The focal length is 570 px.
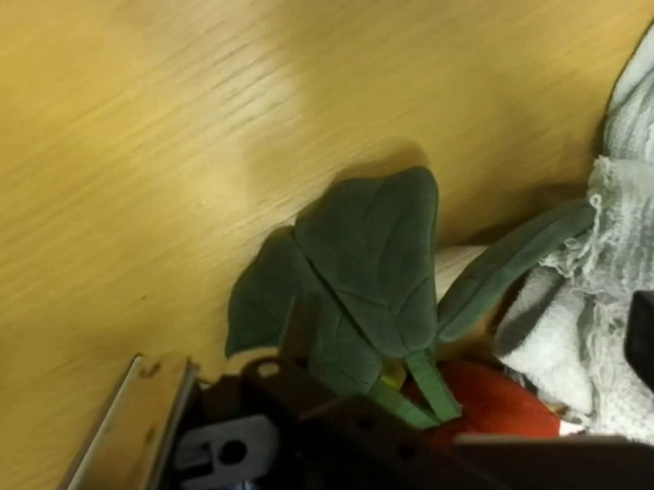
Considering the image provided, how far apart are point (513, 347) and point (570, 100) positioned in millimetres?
115

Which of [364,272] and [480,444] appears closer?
[480,444]

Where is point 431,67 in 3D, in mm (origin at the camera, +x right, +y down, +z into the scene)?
(45, -76, 241)

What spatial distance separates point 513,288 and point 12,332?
0.240 metres

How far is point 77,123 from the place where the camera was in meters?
0.248

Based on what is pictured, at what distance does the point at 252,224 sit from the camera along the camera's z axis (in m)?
0.264

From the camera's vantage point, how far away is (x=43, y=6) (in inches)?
9.16

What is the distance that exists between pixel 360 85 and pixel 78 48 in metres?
0.113

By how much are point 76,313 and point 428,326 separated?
168mm

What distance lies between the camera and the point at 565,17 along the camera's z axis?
235 mm

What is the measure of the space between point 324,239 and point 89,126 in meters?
0.109

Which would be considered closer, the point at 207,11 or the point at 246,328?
the point at 207,11

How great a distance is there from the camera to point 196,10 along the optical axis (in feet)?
0.765

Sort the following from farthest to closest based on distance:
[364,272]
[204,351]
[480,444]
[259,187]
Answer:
[204,351] > [259,187] > [364,272] > [480,444]

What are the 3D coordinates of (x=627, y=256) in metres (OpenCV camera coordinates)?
(0.116, 0.004, 0.209)

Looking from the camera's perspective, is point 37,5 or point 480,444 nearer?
point 480,444

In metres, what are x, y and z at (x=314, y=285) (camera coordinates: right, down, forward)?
(-0.005, 0.017, 0.234)

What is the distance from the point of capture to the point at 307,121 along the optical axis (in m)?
0.249

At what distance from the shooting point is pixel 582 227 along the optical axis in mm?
212

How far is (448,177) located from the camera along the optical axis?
0.847ft

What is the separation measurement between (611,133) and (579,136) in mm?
14

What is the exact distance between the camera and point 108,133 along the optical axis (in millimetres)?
249

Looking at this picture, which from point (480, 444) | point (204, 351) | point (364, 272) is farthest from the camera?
point (204, 351)
